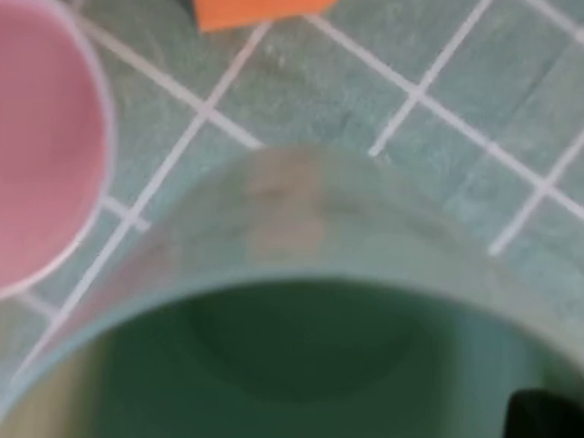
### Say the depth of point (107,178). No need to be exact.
It's roughly 9 inches from the lens.

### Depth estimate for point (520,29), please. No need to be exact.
Looks like 11 inches.

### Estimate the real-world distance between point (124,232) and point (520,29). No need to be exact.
Roughly 5 inches.

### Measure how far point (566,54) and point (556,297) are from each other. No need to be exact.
Estimated: 3 inches.

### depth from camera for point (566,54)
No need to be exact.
11 inches or so.

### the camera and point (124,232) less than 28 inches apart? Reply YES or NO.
YES

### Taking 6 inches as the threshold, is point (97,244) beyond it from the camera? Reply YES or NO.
YES

